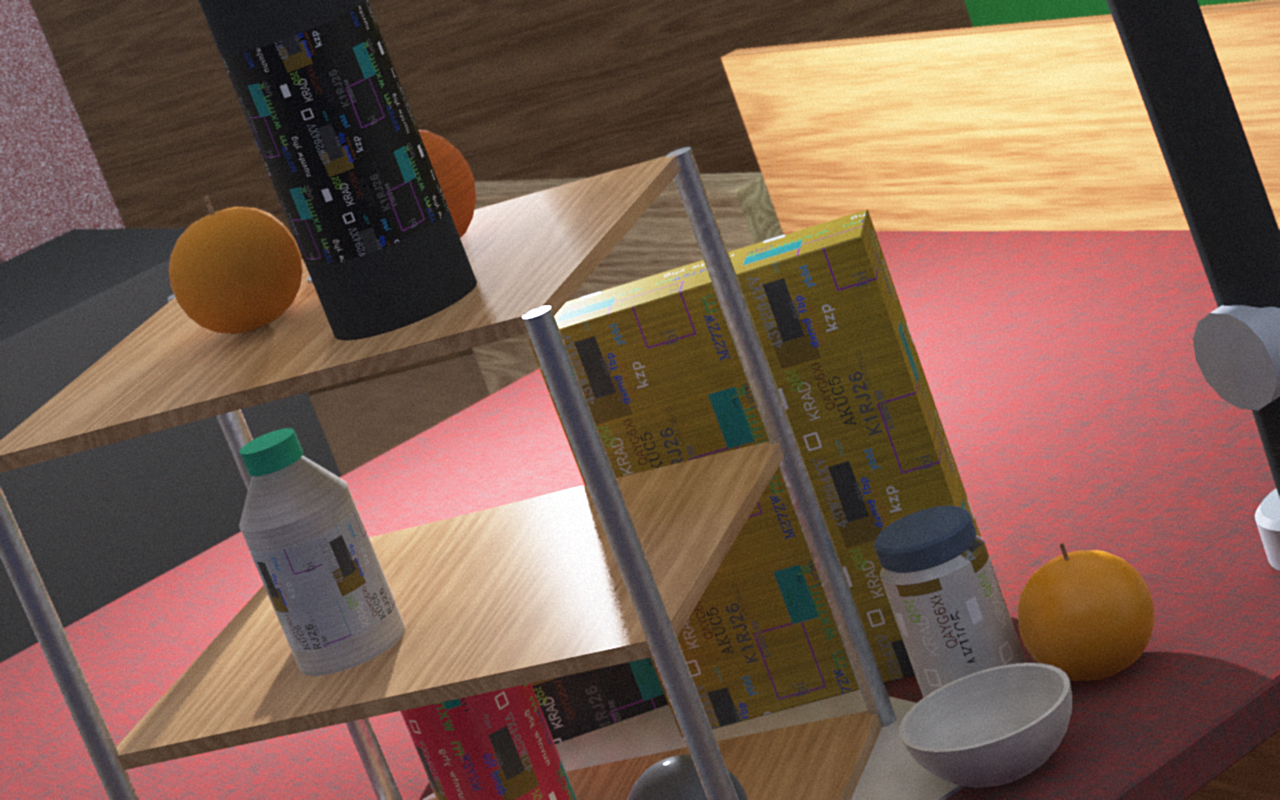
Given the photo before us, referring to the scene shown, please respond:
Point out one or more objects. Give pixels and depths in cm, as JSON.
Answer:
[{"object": "bottle", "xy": [315, 559], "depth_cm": 151.0}, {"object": "bowl", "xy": [990, 717], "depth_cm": 160.2}]

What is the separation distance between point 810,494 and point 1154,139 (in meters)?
0.831

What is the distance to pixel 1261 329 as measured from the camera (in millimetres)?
1618

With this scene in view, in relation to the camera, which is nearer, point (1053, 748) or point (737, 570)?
point (1053, 748)

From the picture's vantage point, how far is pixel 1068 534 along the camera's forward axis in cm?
185.5

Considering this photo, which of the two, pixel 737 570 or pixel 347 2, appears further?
pixel 737 570

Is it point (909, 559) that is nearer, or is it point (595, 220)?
point (595, 220)

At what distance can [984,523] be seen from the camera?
1924 millimetres

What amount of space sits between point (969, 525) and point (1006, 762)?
0.155m

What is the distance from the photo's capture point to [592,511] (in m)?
1.629

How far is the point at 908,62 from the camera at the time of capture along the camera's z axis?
2.565 meters

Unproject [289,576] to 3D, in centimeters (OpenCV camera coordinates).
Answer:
(-18.0, 9.1, 151.3)

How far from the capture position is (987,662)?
1.628 m

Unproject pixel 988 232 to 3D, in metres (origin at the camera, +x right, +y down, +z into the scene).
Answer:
(0.304, -0.146, 2.577)

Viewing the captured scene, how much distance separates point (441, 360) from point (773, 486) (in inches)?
147.72

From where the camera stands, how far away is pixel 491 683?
144.7 cm

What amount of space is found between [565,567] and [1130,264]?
917mm

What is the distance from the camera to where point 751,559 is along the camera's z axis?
67.60 inches
